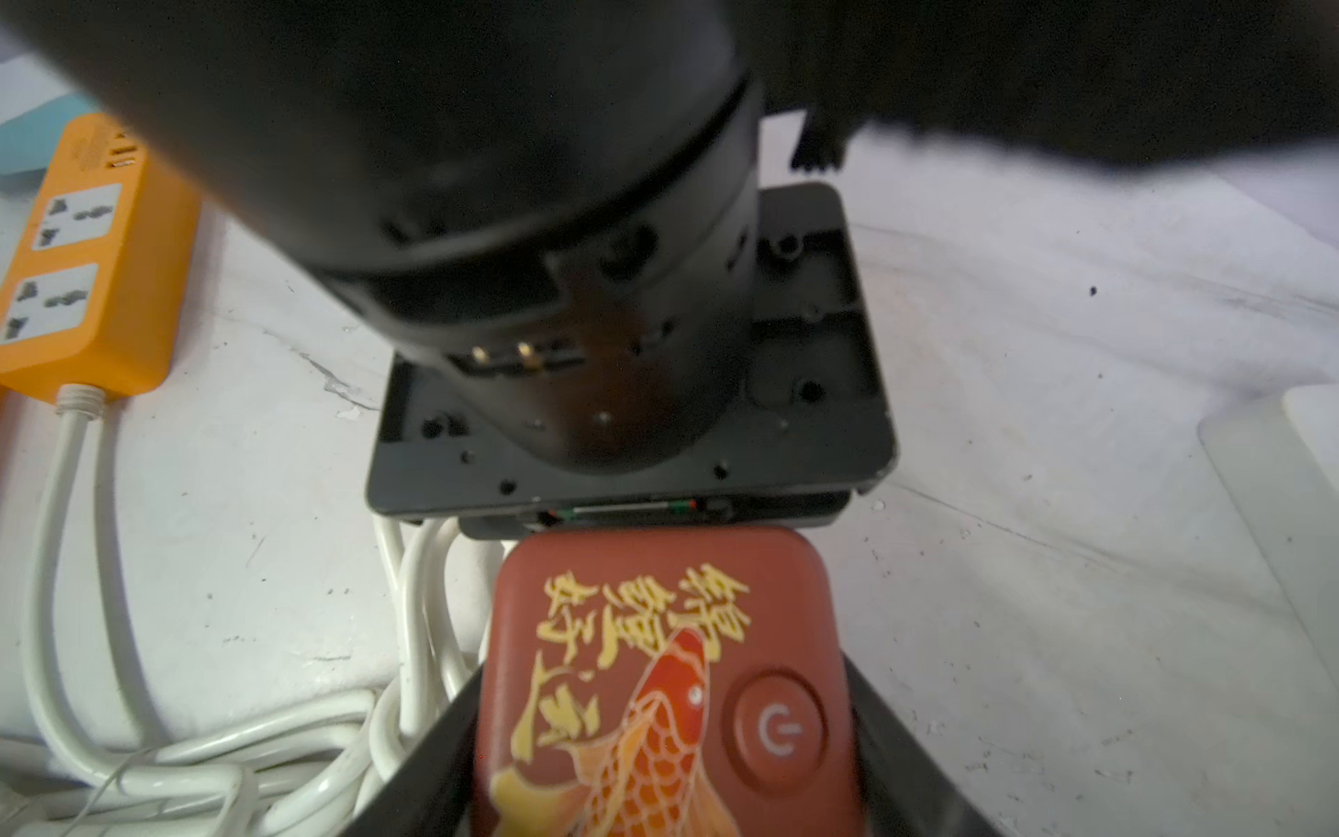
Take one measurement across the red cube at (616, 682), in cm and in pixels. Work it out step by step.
True size ~ 5.5 cm
Edge pixels: (482, 682), (846, 682)
Size in pixels = 846 - 482 = 364 px
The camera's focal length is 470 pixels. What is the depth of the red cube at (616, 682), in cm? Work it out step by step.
Distance from the camera = focal length * true size / size in pixels = 470 * 5.5 / 364 = 7.1 cm
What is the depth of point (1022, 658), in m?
0.169
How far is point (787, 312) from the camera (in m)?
0.093
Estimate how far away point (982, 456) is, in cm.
20.0
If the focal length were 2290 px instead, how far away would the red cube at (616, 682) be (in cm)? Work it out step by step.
Distance from the camera = focal length * true size / size in pixels = 2290 * 5.5 / 364 = 34.6 cm
